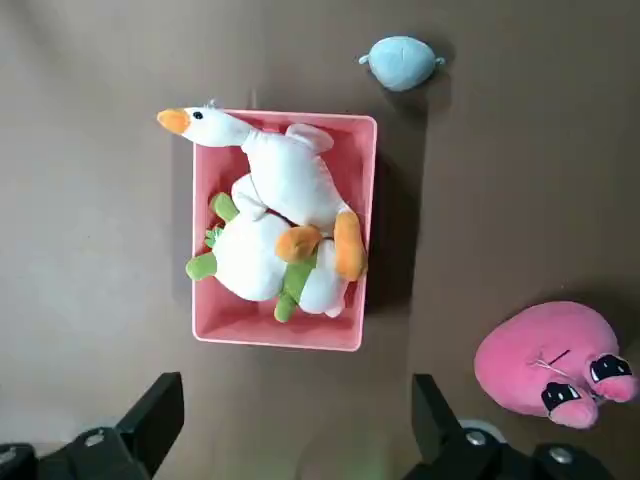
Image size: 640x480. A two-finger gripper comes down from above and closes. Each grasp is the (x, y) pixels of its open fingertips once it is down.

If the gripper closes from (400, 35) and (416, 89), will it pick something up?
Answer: Yes

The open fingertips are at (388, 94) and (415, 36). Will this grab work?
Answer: Yes

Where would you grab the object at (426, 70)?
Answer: [[401, 96], [402, 33]]

